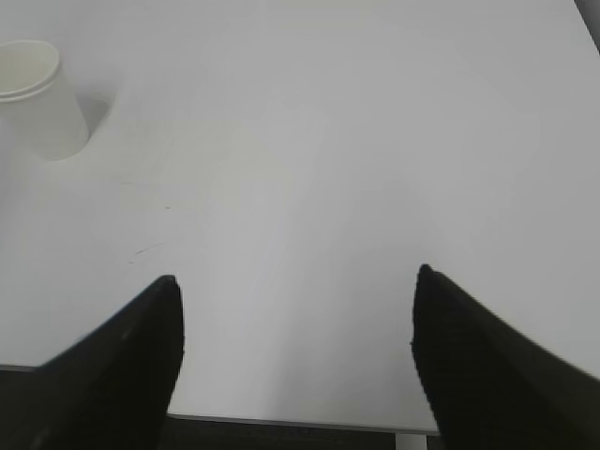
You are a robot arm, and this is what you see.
distance the surface at (x=232, y=270) to the surface at (x=449, y=227)	18.7 cm.
distance the surface at (x=445, y=359) to the surface at (x=182, y=29)	58.1 cm.
distance the surface at (x=269, y=27) to the surface at (x=196, y=237)	31.3 cm.
